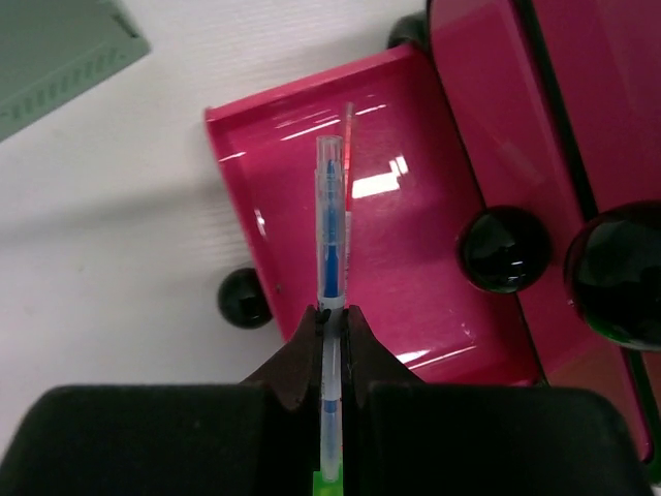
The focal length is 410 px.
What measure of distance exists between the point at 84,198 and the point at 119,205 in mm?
17

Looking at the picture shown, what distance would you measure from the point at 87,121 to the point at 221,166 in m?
0.07

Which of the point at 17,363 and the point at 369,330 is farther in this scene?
the point at 17,363

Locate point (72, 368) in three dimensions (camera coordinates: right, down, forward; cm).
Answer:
(-13.9, 6.2, 21.3)

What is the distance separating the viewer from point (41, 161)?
0.20 metres

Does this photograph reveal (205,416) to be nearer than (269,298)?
Yes

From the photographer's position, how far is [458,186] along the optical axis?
22.5cm

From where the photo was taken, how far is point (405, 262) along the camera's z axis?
0.23 meters

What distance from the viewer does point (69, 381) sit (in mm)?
213

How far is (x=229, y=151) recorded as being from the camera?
209mm

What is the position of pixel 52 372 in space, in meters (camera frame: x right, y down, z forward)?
(-0.149, 0.064, 0.211)

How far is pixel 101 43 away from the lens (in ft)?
0.58

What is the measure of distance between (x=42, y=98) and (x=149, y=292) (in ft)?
0.34

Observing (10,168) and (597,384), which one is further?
(10,168)

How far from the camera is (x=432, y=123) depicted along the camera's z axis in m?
0.22

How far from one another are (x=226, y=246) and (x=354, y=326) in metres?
0.12

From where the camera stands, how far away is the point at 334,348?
116 mm
